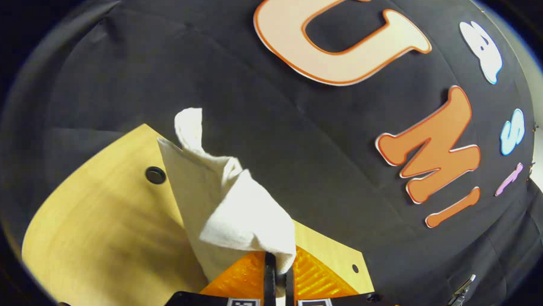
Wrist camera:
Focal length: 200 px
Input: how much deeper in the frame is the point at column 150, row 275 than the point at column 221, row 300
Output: From the viewpoint, the point at column 150, row 275 is farther than the point at column 221, row 300 by approximately 6.3 inches.
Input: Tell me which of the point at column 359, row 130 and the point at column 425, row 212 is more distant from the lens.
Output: Between the point at column 359, row 130 and the point at column 425, row 212, the greater distance from the camera belongs to the point at column 425, row 212.
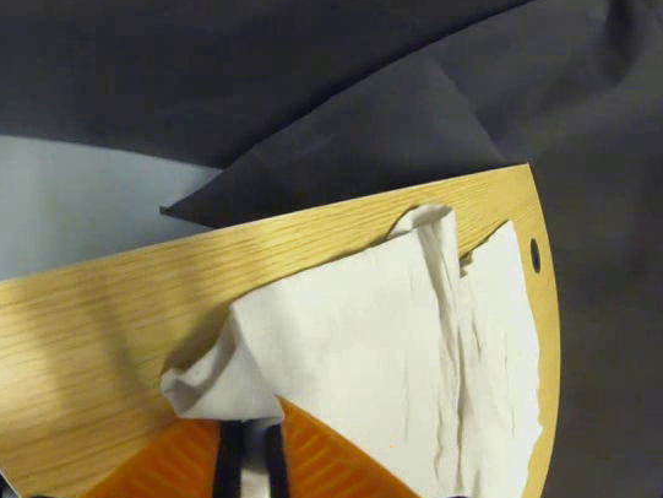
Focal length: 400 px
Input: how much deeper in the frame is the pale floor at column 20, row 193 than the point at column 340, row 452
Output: From the viewpoint, the pale floor at column 20, row 193 is farther than the point at column 340, row 452 by approximately 20.6 inches.
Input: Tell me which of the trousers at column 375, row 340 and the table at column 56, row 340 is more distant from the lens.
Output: Between the trousers at column 375, row 340 and the table at column 56, row 340, the greater distance from the camera belongs to the trousers.
